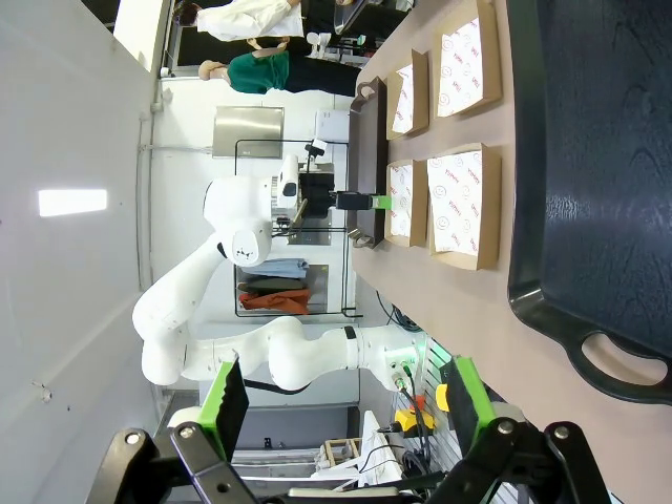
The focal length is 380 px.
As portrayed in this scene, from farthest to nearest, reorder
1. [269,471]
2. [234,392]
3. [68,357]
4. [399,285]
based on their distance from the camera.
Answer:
[269,471] > [68,357] > [399,285] > [234,392]

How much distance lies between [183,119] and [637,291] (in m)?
4.63

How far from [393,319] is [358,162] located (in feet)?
1.46

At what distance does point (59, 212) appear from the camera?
2165mm

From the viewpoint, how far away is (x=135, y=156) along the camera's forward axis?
3.48 metres

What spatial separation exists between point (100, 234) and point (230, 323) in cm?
175.5

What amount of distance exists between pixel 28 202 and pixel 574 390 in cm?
268.0

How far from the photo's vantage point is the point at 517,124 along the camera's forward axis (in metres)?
0.32

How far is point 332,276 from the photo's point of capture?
4228 millimetres

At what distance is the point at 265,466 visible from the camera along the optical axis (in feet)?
10.61

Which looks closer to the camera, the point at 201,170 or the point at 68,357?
the point at 68,357

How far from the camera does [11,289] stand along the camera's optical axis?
162.8 centimetres

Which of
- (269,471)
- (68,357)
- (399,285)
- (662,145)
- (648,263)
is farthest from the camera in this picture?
(269,471)

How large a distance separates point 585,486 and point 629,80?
278mm

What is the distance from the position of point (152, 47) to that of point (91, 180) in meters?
1.83

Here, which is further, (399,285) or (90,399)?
(90,399)

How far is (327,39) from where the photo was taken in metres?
2.41

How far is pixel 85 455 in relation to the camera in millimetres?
2256

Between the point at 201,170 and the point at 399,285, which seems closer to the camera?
the point at 399,285

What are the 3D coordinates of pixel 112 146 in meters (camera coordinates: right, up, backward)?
(-2.079, 1.041, -2.937)

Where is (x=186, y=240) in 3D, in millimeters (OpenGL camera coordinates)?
(-1765, 225, -4108)

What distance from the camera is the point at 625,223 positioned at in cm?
22.5

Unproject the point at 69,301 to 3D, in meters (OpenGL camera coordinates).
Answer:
(-2.026, -0.307, -2.335)
